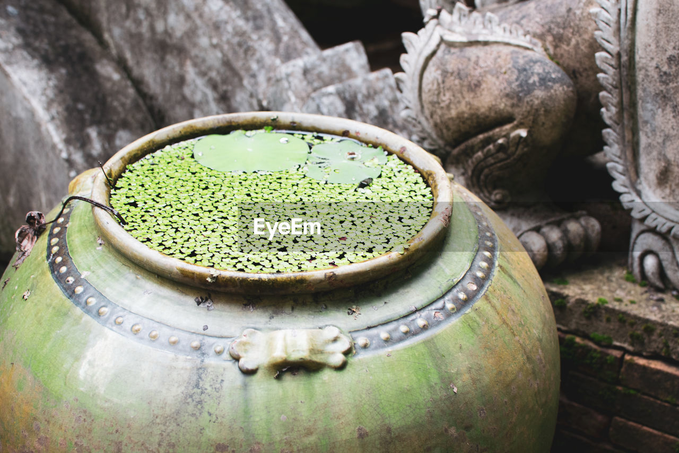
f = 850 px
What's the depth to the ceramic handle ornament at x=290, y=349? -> 86.2 cm
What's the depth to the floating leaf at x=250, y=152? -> 118.0 cm
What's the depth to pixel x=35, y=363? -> 91.2 cm
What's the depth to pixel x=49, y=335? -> 91.8 cm
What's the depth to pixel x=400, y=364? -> 88.8 cm
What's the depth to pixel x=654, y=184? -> 123.3 cm
